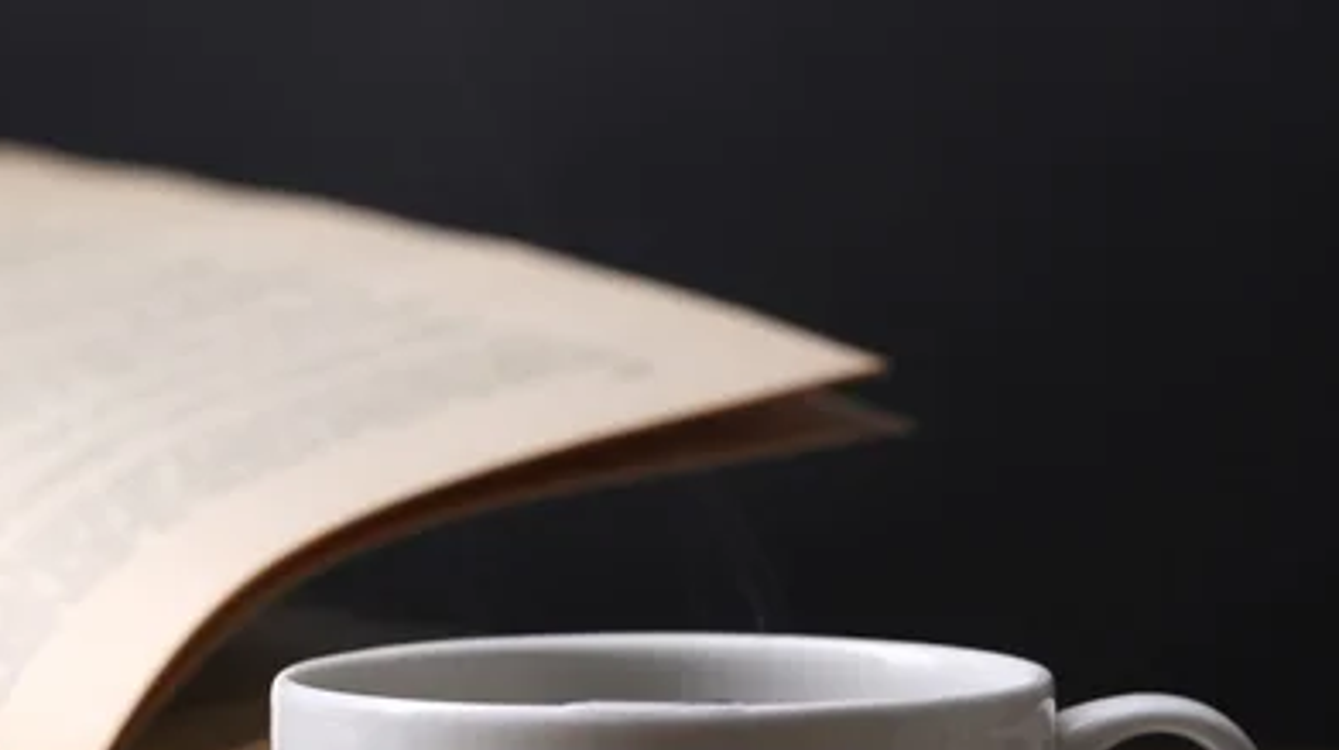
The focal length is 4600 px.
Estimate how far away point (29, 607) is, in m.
0.636
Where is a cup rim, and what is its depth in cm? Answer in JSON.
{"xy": [594, 714], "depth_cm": 47.6}
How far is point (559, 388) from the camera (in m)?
0.642
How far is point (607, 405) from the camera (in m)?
0.628
